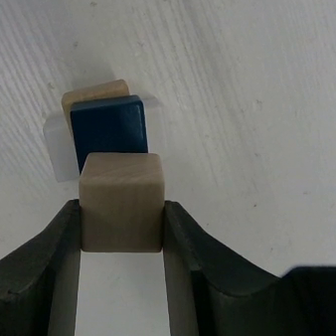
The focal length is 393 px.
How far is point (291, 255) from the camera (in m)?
0.24
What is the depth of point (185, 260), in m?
0.09
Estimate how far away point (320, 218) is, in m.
0.23
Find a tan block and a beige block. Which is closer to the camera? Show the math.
Tan block: at (93, 95), depth ≈ 17.0 cm
Beige block: at (120, 197), depth ≈ 13.3 cm
Compare the depths: 13.3 < 17.0
Answer: beige block
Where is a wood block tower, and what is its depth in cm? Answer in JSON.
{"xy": [108, 125], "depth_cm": 15.5}
